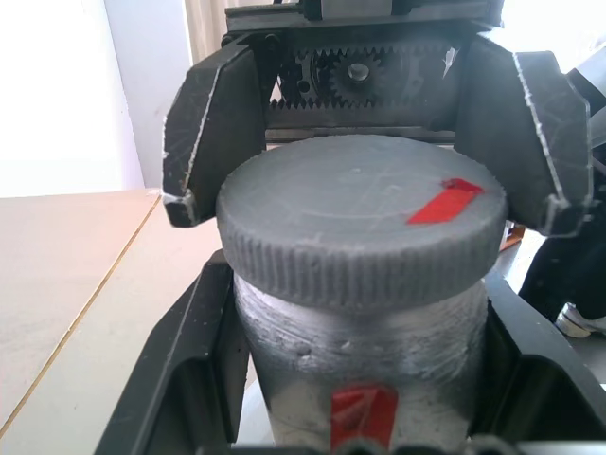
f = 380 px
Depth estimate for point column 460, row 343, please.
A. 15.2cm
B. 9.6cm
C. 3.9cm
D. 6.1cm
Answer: D
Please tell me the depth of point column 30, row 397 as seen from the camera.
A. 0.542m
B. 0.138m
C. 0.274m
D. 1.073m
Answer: C
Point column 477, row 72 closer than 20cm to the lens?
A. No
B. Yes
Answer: B
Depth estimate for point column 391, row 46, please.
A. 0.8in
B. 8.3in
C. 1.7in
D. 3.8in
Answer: D
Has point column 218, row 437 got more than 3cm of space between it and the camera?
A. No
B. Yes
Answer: B
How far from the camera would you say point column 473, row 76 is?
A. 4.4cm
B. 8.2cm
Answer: B
